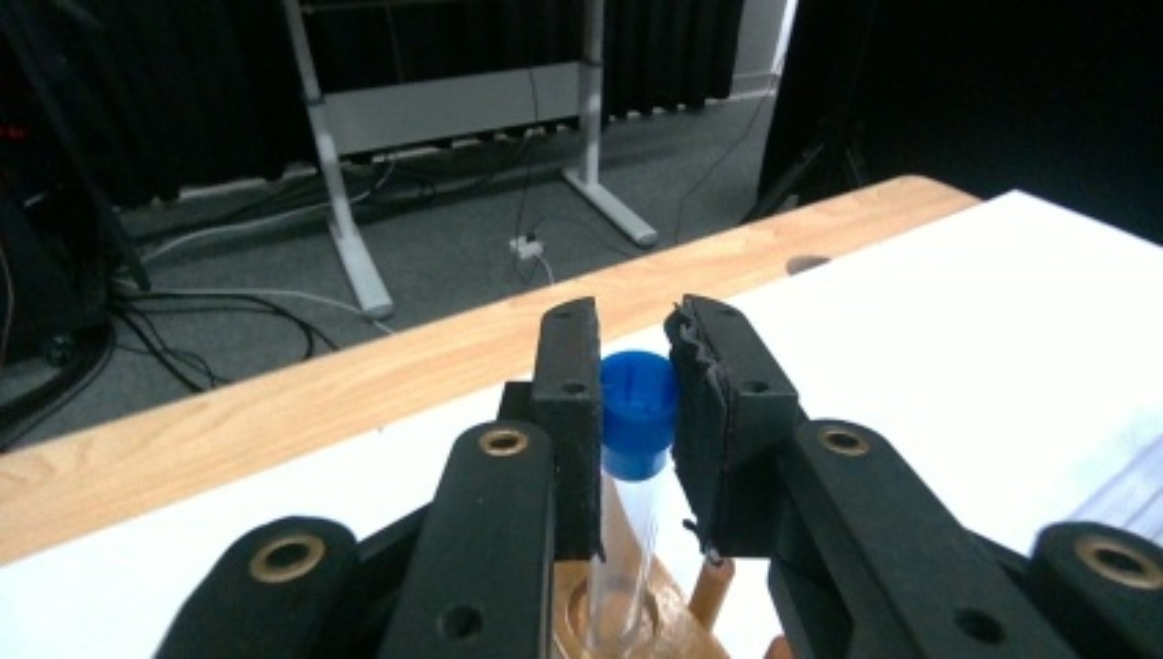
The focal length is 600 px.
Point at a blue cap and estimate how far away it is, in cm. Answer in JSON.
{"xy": [640, 383], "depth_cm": 9.2}
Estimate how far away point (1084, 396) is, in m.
0.344
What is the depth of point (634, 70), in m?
2.256
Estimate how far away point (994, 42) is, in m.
0.980
